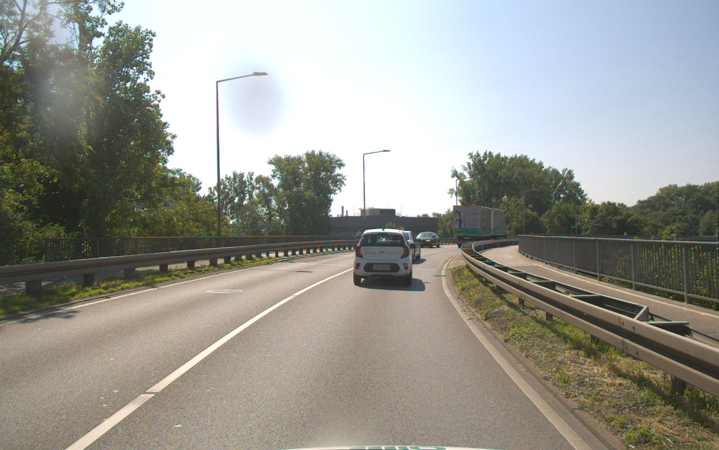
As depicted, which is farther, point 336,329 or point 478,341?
point 336,329

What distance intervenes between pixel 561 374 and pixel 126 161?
18.1 meters

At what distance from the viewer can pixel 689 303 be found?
9.79 m

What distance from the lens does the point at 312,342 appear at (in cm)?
792

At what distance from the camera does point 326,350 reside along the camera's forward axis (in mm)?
7439

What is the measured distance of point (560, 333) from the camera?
7562 mm

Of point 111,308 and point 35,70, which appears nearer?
point 111,308

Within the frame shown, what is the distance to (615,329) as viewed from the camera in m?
5.50

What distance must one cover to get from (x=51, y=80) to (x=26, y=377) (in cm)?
1090

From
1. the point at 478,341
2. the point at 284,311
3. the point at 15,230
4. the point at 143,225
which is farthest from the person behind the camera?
the point at 143,225

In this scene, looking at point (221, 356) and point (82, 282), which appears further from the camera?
point (82, 282)

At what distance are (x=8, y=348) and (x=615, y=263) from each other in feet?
39.7

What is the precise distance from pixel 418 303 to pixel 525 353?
5.24 metres

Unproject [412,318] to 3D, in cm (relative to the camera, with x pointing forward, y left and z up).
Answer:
(1017, -79, -156)

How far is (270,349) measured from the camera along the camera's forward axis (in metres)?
7.42

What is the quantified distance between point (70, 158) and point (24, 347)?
35.9 ft

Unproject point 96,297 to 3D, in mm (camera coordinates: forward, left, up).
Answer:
(12266, 5459, -1481)

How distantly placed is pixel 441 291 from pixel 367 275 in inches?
86.3

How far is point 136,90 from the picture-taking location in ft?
70.0

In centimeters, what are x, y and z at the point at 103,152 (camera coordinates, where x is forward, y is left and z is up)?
(1954, 847, 212)

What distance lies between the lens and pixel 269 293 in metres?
13.5

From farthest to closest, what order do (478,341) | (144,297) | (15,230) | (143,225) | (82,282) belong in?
(143,225) > (15,230) > (82,282) > (144,297) > (478,341)

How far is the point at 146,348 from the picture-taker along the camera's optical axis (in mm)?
7338
